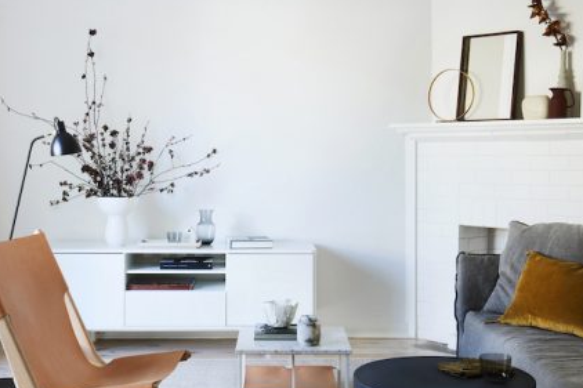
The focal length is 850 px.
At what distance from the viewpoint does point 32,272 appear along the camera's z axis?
3.43 metres

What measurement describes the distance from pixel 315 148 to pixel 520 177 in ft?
4.15

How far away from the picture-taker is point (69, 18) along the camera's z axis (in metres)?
5.25

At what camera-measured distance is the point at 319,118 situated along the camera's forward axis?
532 centimetres

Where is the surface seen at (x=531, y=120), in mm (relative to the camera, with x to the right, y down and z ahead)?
(1306, -400, 4664)

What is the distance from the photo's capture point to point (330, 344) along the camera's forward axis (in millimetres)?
3803

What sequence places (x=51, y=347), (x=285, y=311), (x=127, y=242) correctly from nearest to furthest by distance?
(x=51, y=347)
(x=285, y=311)
(x=127, y=242)

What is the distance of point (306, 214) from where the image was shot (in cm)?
534

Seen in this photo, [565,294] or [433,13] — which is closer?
[565,294]

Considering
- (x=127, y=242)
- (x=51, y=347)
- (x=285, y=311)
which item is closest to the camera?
(x=51, y=347)

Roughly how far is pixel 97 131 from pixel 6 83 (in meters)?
0.64

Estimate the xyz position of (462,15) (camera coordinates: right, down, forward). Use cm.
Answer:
(103, -107, 514)

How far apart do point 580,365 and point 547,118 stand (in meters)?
2.12

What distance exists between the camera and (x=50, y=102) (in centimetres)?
528

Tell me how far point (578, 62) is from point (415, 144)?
1.03 m

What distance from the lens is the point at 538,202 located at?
4737 mm

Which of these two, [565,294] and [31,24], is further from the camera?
[31,24]

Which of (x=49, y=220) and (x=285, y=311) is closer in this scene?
(x=285, y=311)

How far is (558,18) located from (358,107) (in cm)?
128

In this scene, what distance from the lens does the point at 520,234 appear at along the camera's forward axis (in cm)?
400

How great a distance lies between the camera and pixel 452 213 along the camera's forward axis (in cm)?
504

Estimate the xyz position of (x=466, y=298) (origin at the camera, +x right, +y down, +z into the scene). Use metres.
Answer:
(0.83, 0.50, 4.08)

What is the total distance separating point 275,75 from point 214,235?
107 centimetres
